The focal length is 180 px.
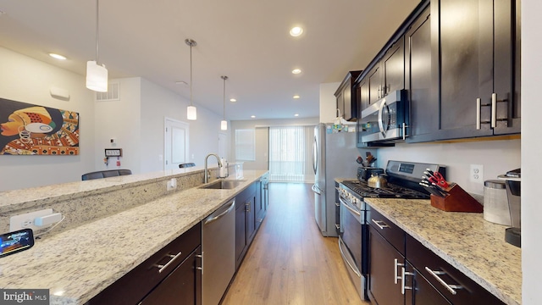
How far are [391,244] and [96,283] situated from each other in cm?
142

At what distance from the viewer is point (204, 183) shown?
7.49 feet

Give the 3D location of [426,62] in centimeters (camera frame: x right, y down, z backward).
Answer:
(106, -61, -124)

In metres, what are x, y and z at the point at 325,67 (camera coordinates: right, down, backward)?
(0.88, -1.37, -2.93)

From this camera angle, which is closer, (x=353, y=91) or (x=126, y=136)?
(x=353, y=91)

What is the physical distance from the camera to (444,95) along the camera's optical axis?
1095mm

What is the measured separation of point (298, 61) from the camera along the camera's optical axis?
2756 mm

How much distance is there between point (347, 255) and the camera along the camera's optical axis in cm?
188

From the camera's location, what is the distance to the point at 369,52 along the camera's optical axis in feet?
8.23

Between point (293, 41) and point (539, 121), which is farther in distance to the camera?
point (293, 41)

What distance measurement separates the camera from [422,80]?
50.6 inches

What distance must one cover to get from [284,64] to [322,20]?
39.2 inches

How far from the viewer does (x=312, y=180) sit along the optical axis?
735 cm

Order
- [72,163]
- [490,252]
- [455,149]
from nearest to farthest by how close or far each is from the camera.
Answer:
[490,252]
[455,149]
[72,163]

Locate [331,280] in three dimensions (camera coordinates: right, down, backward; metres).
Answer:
(0.61, 1.29, -1.84)

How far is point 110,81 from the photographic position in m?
3.46

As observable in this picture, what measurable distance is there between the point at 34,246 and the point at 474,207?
225 centimetres

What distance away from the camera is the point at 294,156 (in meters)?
7.39

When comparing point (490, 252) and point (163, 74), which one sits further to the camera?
point (163, 74)

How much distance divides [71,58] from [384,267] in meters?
4.65

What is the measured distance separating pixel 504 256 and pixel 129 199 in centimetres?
196

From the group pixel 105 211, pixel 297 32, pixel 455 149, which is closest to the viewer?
pixel 105 211

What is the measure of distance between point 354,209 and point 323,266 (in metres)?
0.86
